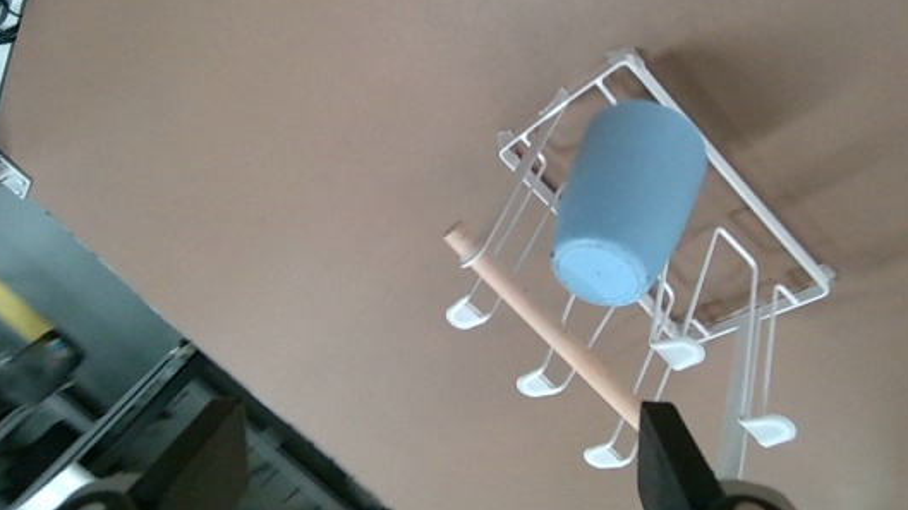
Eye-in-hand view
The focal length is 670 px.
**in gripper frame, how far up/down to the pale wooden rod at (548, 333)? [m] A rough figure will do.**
down: 0.03 metres

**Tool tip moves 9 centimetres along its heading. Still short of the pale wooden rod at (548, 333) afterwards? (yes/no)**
yes

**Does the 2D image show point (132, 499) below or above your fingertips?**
below

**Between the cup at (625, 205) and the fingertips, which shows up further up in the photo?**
the cup at (625, 205)

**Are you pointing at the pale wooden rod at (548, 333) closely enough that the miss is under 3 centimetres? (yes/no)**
no

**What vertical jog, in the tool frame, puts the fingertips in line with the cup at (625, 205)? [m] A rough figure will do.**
up: 0.04 metres

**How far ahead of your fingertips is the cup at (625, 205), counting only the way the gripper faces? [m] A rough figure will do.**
about 0.18 metres

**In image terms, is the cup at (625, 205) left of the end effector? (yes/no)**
no

